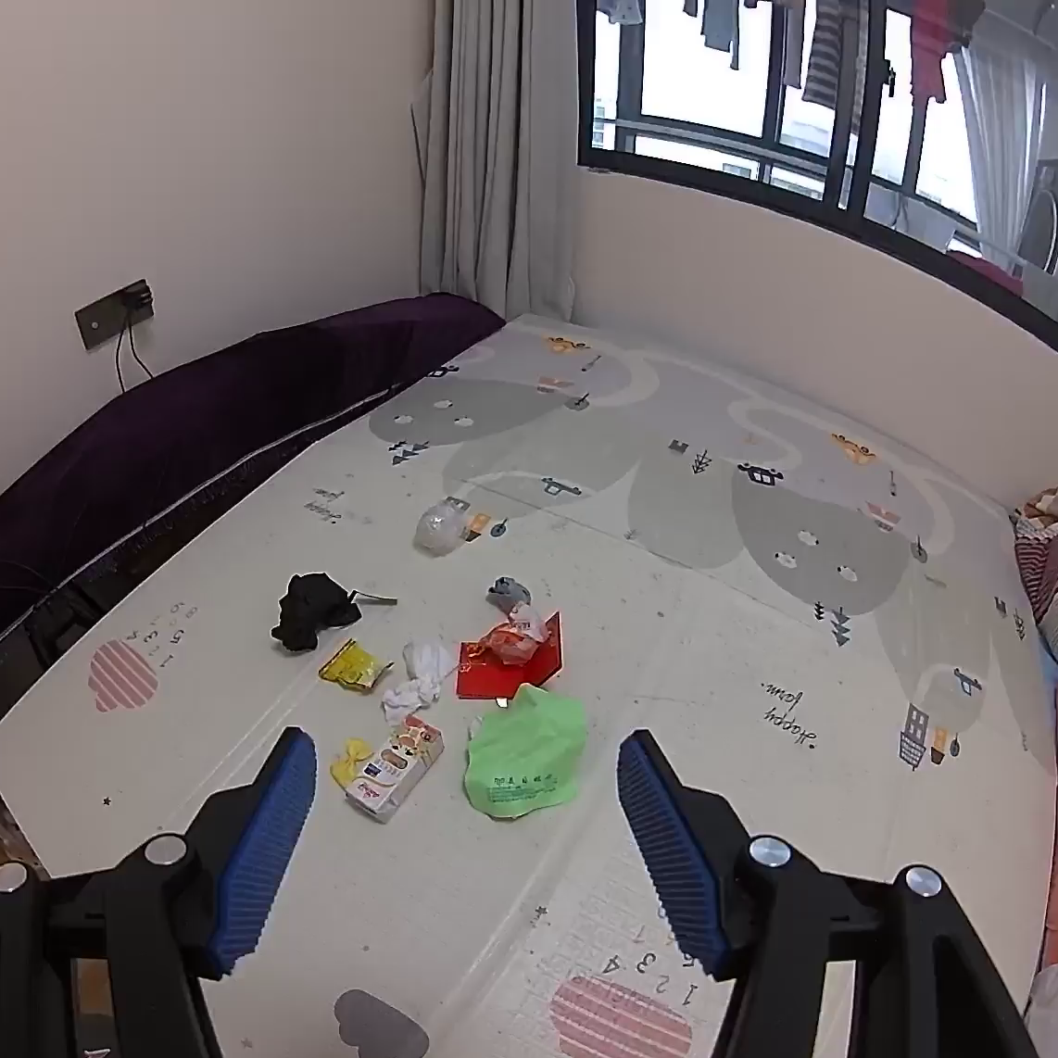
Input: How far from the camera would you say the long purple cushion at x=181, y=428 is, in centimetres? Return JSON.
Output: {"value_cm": 90.9}
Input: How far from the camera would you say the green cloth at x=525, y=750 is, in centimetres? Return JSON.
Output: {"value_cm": 60.4}
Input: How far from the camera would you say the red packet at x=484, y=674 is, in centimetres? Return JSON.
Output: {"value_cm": 72.1}
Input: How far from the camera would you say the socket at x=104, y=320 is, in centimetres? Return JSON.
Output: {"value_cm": 86.0}
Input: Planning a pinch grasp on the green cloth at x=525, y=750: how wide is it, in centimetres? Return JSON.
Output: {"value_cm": 12.4}
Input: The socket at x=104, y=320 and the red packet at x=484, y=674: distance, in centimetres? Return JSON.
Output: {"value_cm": 98.9}
